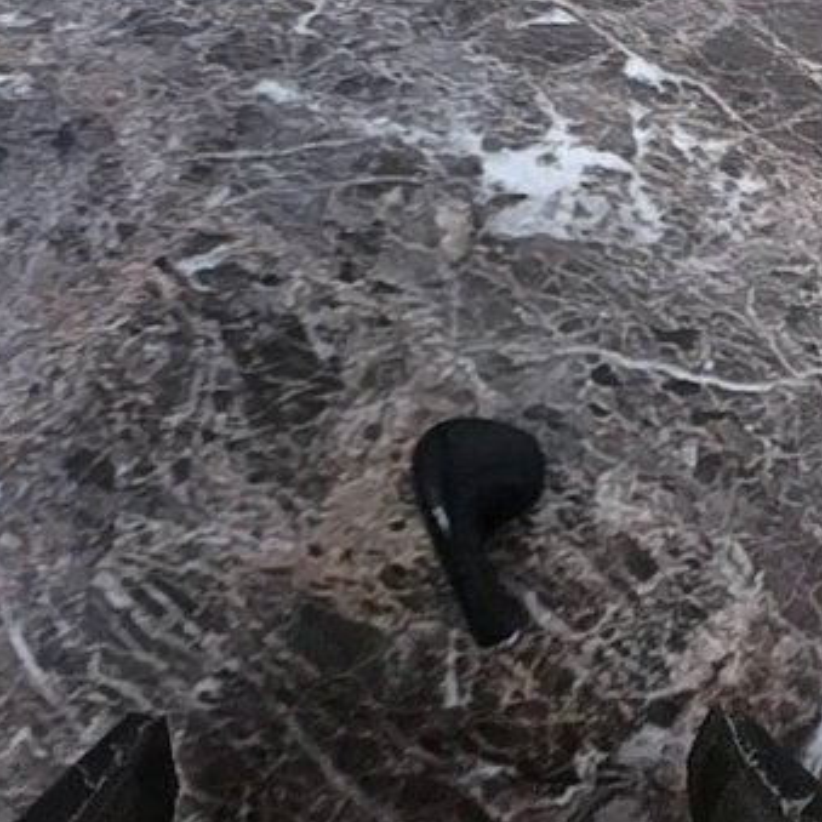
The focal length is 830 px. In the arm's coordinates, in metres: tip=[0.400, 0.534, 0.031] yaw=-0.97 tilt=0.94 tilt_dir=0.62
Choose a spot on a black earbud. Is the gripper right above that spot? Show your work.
Black earbud: pixel (478, 471)
Spot straight below the gripper: (435, 763)
Gap right in the picture ≈ 0.007 m
Gap up in the picture ≈ 0.039 m
Picture right, in the arm's axes = (cos(yaw), sin(yaw)) = (cos(-0.97), sin(-0.97)) = (0.565, -0.825)
Picture up, in the arm's axes = (-sin(yaw), cos(yaw)) = (0.825, 0.565)
Move = gap right × picture right + gap up × picture up = 0.007 × (0.565, -0.825) + 0.039 × (0.825, 0.565) = (0.036, 0.016) m
New position = tip + move = (0.400, 0.534) + (0.036, 0.016) = (0.436, 0.550) m
Length of the move = √(0.036² + 0.016²) = 0.039 m
Lined up (within 0.02 m)? 0.039 ≥ 0.02, so no
